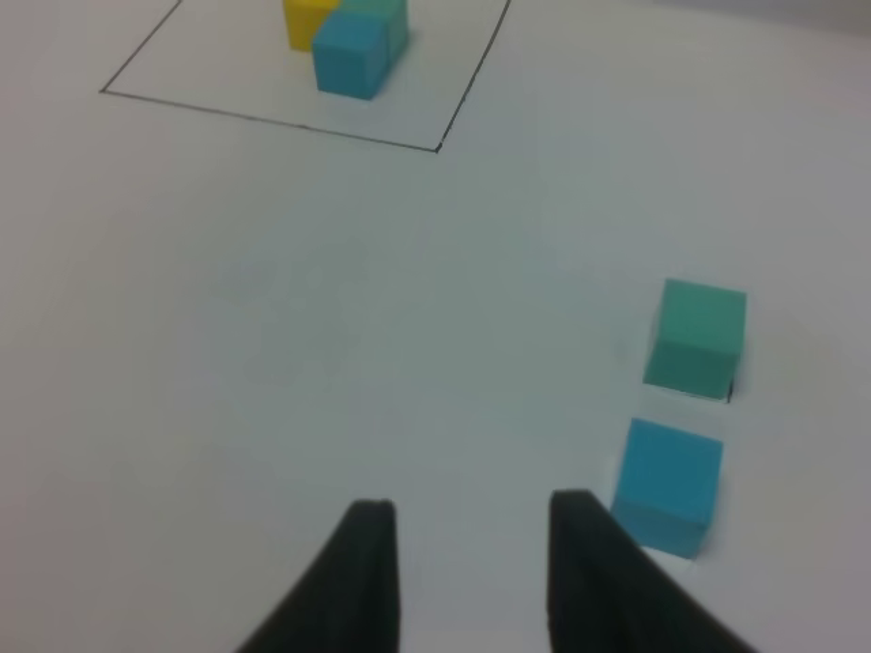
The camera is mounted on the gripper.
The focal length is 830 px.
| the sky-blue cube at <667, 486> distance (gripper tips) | 9.4 in |
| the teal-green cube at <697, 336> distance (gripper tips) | 11.5 in |
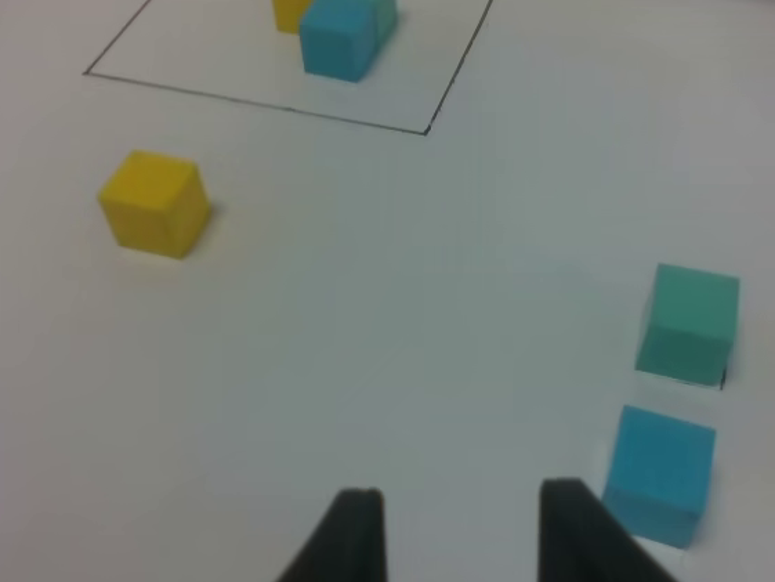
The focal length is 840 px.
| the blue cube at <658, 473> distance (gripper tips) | 9.3 in |
